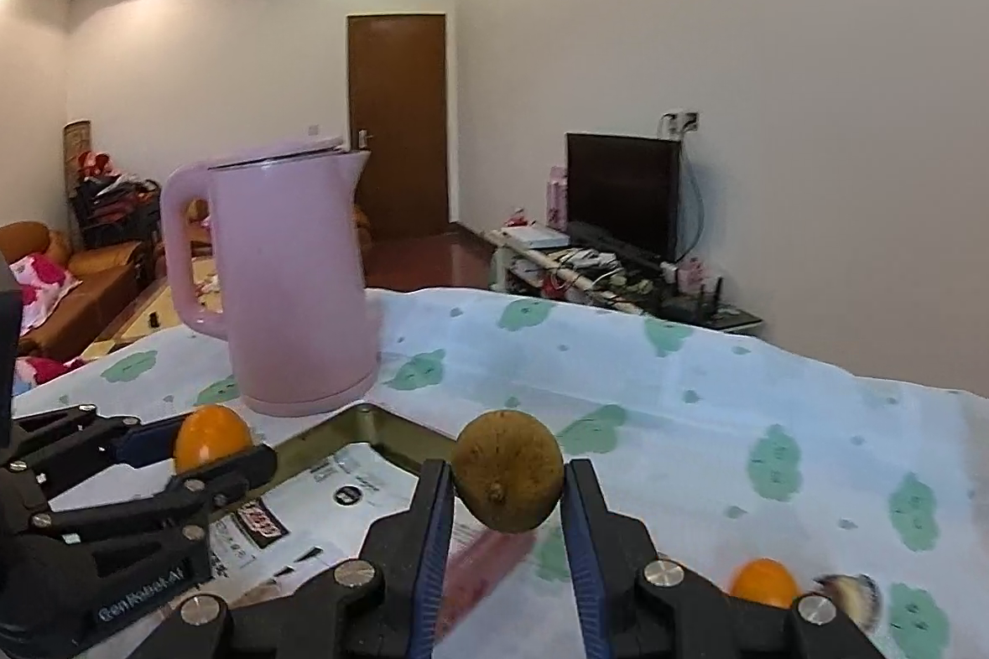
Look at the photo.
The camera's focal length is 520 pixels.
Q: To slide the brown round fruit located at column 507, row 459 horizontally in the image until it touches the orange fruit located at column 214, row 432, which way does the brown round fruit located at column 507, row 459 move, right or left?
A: Left.
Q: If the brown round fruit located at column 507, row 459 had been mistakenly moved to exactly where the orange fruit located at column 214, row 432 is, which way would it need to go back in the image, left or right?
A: Right.
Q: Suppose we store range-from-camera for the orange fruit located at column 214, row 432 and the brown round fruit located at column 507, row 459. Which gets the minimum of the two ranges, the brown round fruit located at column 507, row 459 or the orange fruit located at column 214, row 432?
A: The brown round fruit.
